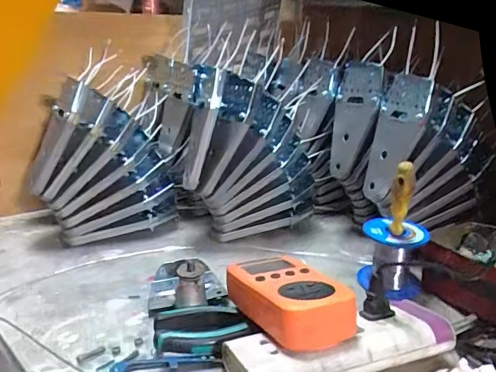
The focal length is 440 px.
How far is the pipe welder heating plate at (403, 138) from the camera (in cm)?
49.0
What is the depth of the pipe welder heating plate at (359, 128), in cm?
55.5
